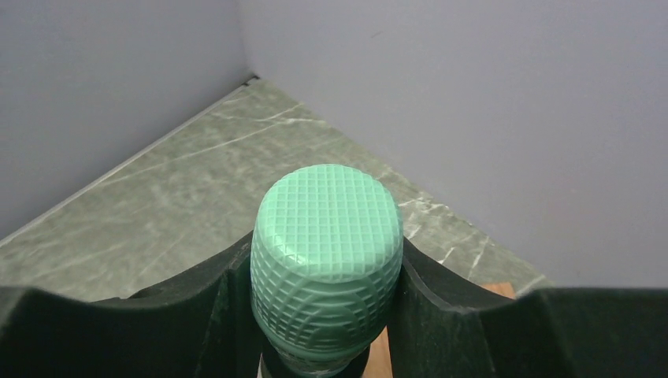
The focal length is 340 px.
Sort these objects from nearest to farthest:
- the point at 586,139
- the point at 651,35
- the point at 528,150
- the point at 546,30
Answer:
1. the point at 651,35
2. the point at 546,30
3. the point at 586,139
4. the point at 528,150

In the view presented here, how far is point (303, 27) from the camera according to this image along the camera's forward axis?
0.543 meters

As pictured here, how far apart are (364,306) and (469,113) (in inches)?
15.60

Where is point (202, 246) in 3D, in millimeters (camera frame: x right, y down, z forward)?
(-208, 88, 515)

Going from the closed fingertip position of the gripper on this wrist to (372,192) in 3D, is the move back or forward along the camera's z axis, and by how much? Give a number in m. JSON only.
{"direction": "back", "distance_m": 0.057}

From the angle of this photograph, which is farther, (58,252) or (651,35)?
(58,252)

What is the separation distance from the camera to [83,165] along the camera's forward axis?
1.897 feet

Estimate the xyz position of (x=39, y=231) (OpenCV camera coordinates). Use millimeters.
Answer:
(-466, 68, 524)

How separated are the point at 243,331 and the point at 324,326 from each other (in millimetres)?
28

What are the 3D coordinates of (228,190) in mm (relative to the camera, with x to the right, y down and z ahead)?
(-186, 4, 567)

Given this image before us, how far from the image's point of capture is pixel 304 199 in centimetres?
8.7

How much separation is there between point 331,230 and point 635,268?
476mm

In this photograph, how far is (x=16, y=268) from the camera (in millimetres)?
490

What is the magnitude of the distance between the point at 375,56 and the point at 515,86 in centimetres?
19.5

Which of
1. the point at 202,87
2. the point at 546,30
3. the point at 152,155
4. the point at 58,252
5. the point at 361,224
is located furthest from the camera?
the point at 202,87

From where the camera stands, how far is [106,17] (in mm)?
482

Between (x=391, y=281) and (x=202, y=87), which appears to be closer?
(x=391, y=281)

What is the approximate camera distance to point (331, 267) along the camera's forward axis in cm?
7.4

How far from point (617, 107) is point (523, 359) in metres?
0.370

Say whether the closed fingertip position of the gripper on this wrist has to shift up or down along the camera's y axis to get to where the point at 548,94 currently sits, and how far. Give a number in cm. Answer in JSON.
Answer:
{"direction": "up", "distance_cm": 11.4}

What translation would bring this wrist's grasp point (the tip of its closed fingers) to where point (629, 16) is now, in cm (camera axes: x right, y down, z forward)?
(23.3, -15.3, 11.7)

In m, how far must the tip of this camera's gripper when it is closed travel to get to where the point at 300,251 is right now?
0.074

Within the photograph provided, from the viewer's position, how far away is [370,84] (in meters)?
0.519

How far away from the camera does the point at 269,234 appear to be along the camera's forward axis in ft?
0.266

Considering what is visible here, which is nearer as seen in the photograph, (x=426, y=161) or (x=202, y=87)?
(x=426, y=161)

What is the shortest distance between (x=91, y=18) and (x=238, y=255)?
545 mm

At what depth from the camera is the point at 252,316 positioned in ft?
0.342
